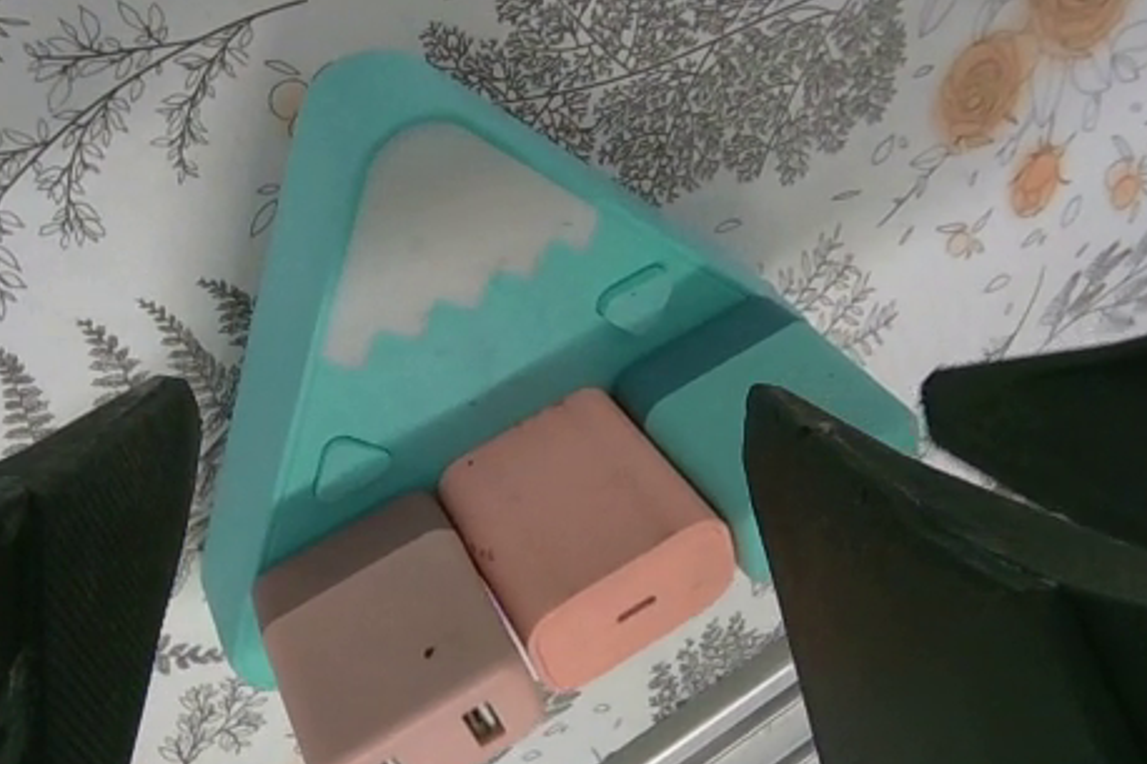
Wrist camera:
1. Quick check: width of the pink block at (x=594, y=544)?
Around 4.0 centimetres, I'd say.
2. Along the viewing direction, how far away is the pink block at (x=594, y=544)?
Depth: 17.5 centimetres.
